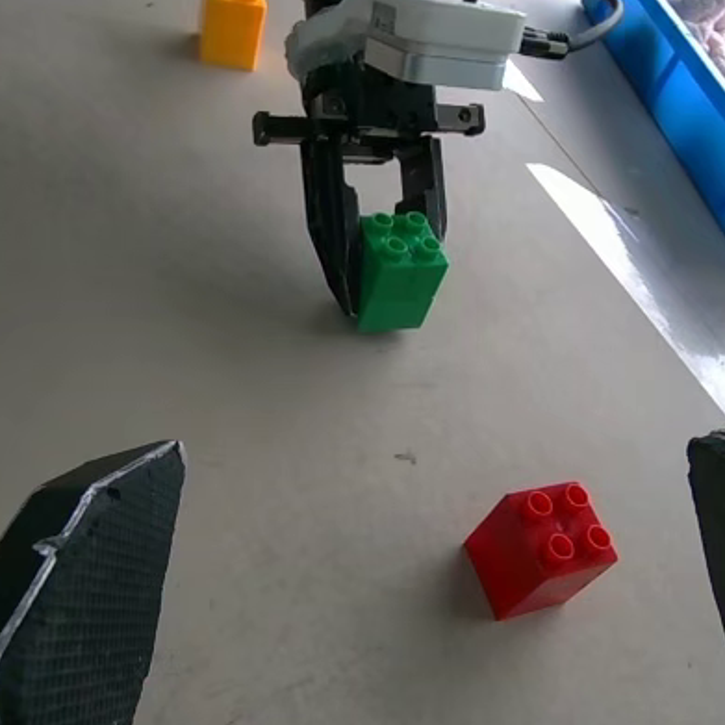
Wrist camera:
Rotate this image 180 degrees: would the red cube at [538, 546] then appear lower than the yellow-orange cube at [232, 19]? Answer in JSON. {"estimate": "no"}
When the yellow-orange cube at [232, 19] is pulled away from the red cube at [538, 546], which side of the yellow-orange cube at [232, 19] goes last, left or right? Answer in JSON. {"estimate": "right"}
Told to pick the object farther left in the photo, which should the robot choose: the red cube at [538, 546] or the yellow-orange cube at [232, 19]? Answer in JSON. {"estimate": "the yellow-orange cube"}
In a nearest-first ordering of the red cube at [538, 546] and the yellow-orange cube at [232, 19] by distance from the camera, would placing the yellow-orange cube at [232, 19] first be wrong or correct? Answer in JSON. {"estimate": "wrong"}
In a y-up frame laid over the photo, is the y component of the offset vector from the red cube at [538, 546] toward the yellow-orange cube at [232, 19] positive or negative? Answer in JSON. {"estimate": "positive"}
